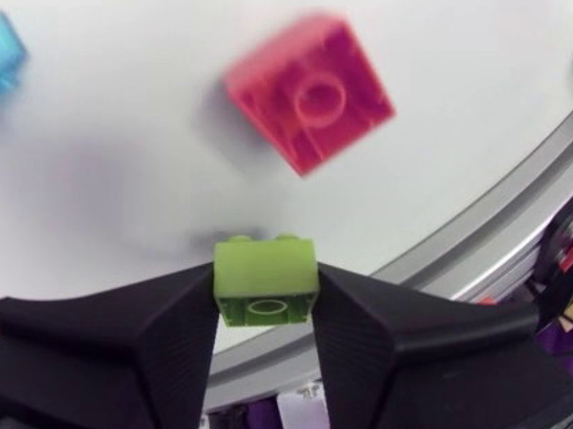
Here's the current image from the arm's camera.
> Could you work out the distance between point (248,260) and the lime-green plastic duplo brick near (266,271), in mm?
approximately 6 millimetres
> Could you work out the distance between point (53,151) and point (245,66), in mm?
approximately 69 millimetres
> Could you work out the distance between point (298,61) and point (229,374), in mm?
approximately 189 millimetres
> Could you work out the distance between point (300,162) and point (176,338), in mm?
approximately 53 millimetres
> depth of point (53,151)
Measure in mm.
approximately 80 millimetres
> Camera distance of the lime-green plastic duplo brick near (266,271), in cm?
approximately 9.4 centimetres
